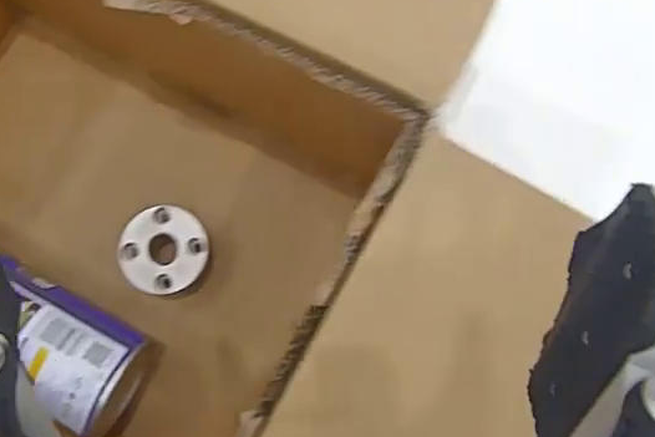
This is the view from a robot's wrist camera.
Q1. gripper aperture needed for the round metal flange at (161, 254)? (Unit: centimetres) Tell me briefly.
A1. The real width of the round metal flange at (161, 254) is roughly 5.9 cm.

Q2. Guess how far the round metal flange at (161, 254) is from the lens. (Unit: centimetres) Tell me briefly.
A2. The distance from the camera to the round metal flange at (161, 254) is 38.3 cm.

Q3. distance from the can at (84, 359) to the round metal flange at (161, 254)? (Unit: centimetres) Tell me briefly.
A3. Going straight from the can at (84, 359) to the round metal flange at (161, 254) covers 8.3 cm.

